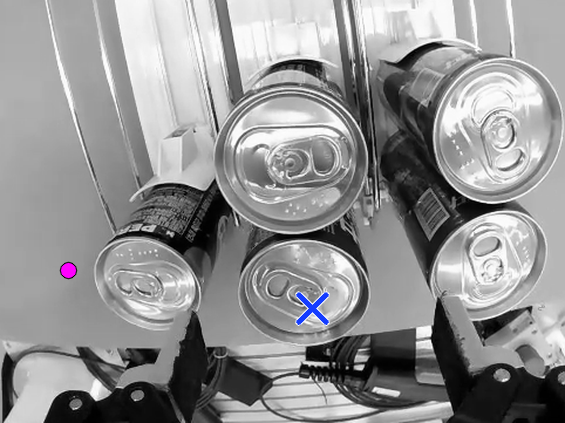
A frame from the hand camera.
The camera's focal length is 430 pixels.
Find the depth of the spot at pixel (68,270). 34.1 cm
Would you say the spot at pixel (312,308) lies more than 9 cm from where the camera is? yes
